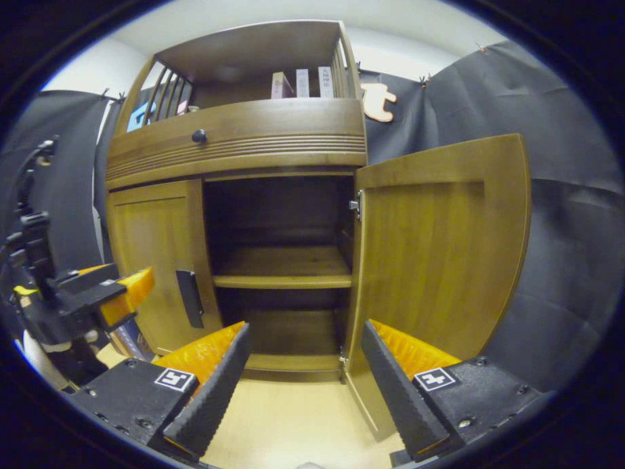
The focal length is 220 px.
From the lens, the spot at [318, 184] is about 68.4 centimeters away.
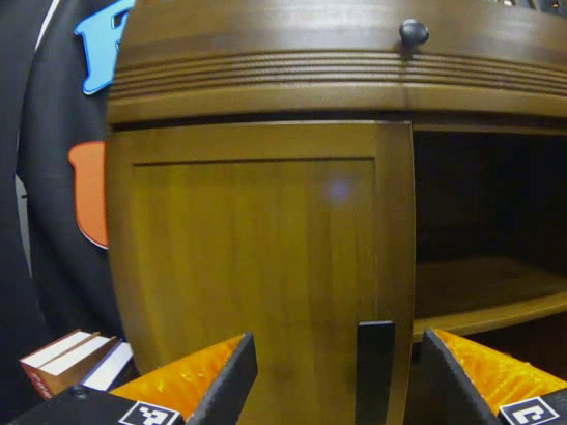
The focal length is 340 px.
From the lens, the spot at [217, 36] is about 25.3 centimeters away.
